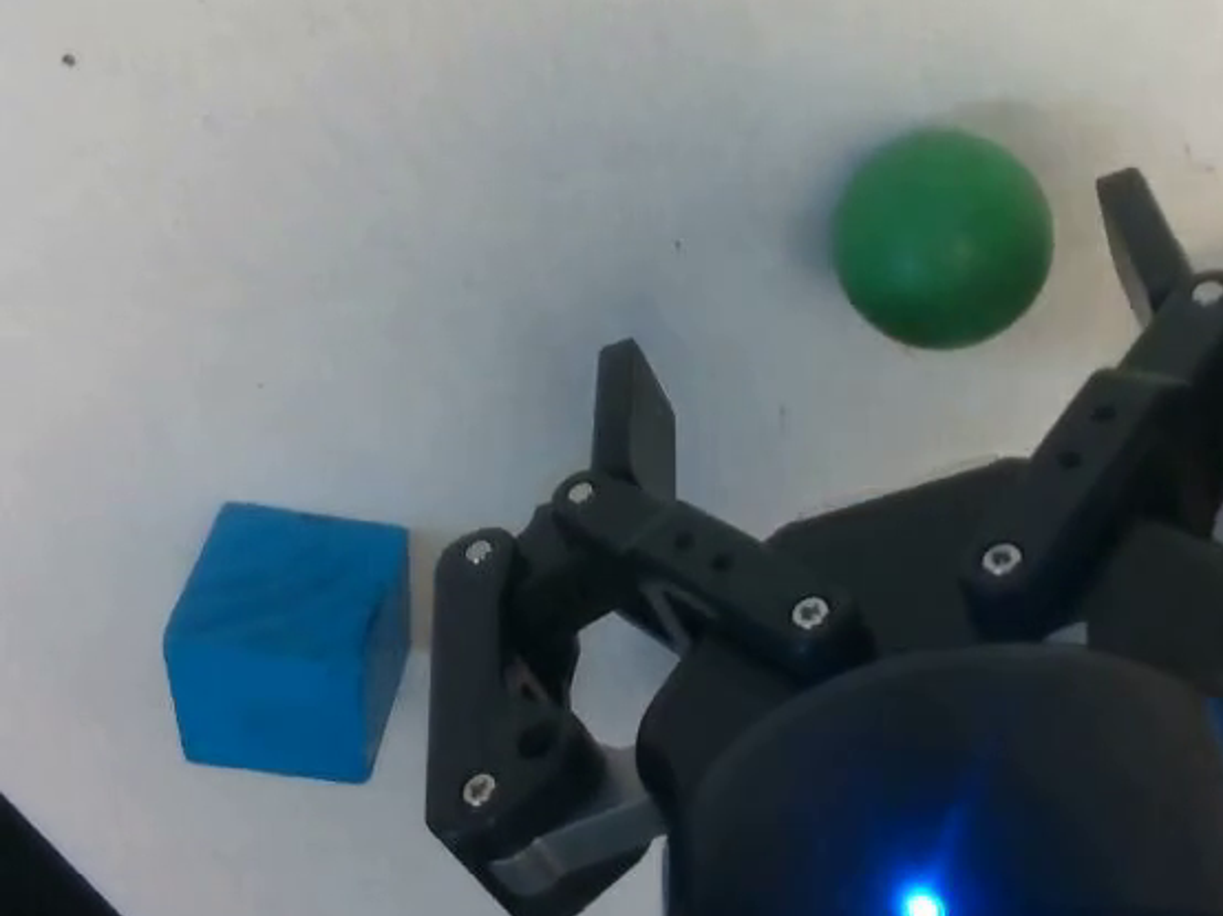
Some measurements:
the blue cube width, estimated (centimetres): 6.6
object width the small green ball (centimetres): 4.1
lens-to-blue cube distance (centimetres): 33.3
